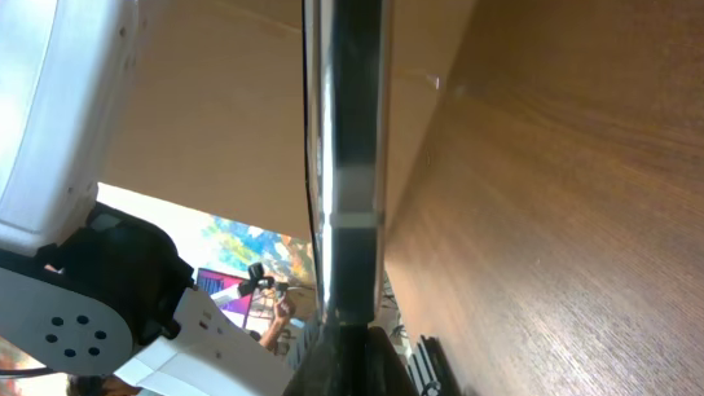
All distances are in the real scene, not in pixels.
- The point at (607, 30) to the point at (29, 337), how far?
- That's roughly 0.520 m.
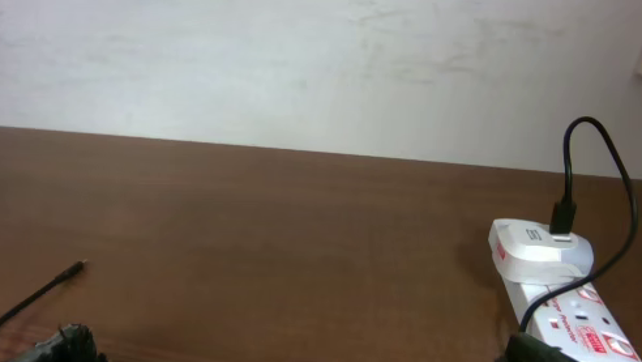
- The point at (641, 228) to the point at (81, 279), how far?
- That's roughly 0.586 m.
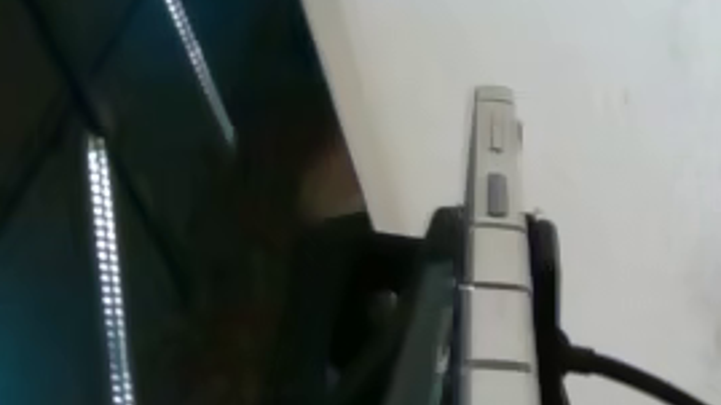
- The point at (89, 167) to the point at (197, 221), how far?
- That's roughly 0.072 m.
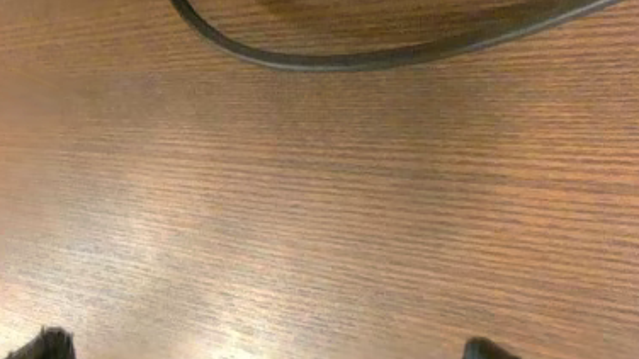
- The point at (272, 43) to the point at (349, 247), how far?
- That's roughly 0.065 m.
